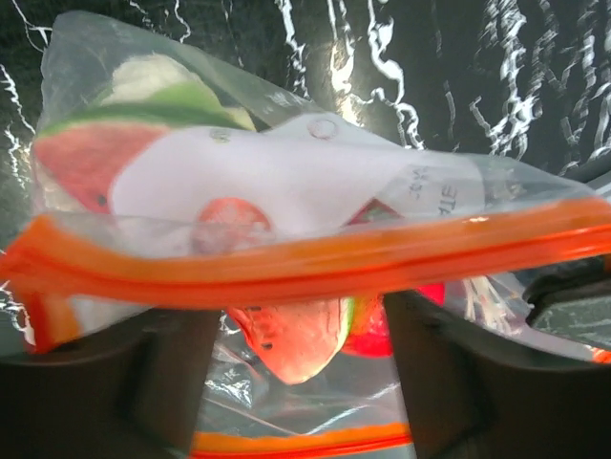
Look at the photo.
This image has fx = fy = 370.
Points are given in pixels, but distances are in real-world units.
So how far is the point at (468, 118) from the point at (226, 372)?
My estimate is 332 millimeters.
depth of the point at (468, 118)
Its depth is about 354 millimeters.
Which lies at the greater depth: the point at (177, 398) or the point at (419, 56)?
It would be the point at (419, 56).
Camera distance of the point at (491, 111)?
The depth is 362 millimeters.
